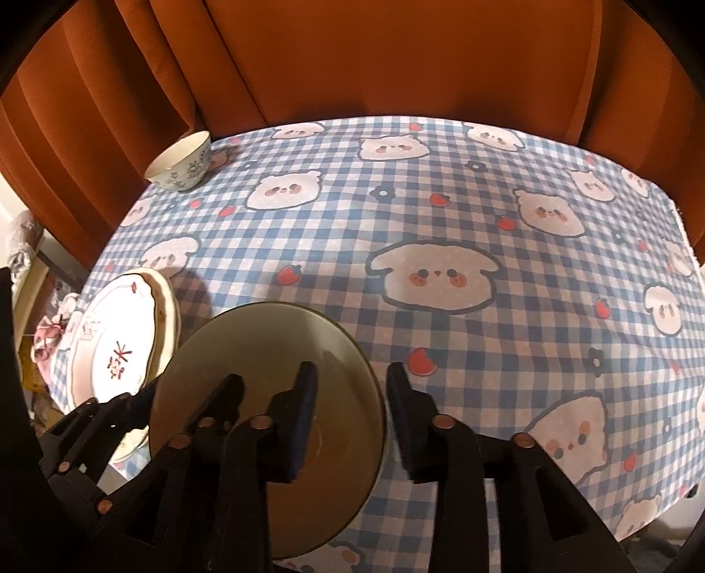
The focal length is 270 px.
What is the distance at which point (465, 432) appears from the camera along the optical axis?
6.9 cm

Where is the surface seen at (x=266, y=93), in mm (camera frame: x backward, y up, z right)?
(-363, 374, -151)

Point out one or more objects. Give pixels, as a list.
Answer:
- small bowl (179, 162)

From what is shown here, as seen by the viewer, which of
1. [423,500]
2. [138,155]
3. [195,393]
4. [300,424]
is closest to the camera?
[300,424]

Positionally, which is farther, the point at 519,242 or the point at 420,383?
the point at 519,242

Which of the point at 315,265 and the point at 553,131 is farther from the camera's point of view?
the point at 553,131

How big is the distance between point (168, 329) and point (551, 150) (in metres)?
0.578

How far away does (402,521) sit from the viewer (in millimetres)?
140

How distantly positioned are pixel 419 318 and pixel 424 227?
10.2 cm

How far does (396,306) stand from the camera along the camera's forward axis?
0.220 m

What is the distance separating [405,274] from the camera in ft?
0.768

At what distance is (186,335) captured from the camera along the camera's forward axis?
23.3 centimetres

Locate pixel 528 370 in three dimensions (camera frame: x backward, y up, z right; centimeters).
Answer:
(-17.7, -5.4, 14.1)

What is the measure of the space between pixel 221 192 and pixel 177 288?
0.163 m

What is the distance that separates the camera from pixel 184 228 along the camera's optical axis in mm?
316

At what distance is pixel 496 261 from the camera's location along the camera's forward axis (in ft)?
0.751

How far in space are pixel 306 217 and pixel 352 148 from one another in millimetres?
153

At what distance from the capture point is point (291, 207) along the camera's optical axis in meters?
0.297
